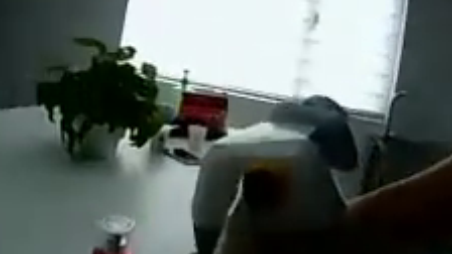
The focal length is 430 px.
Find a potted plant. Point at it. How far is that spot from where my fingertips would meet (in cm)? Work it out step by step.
Where the fingertips would meet: pixel (194, 244), depth ≈ 12.4 cm
Potted plant: pixel (103, 101), depth ≈ 113.8 cm
Forward = object depth - fingertip depth = 113.8 - 12.4 = 101.4 cm
Right of the fingertips ≈ -26.7 cm
Down from the fingertips ≈ 0.8 cm
Straight-line distance = √(forward² + right² + down²) = √(101.4² + (-26.7)² + 0.8²) = 104.9 cm
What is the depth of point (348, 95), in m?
2.544
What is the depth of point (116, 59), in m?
1.276
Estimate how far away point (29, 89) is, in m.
2.909
